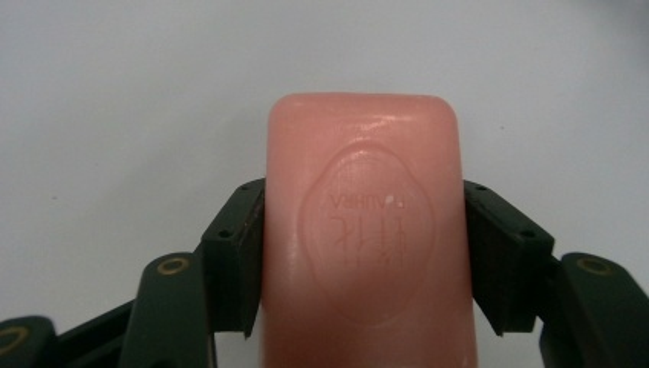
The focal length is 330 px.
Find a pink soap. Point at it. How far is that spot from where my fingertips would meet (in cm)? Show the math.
Where the fingertips would meet: pixel (352, 206), depth ≈ 11.4 cm
Pink soap: pixel (368, 304), depth ≈ 7.5 cm
Ahead = object depth − fingertip depth = 7.5 − 11.4 = -3.9 cm
Right of the fingertips ≈ 0.0 cm
Down from the fingertips ≈ 2.0 cm
Total distance = √(ahead² + right² + down²) = √((-3.9)² + 0.0² + 2.0²) = 4.4 cm
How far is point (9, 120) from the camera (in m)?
0.128
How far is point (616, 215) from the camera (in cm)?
12.4
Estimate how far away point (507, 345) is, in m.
0.106
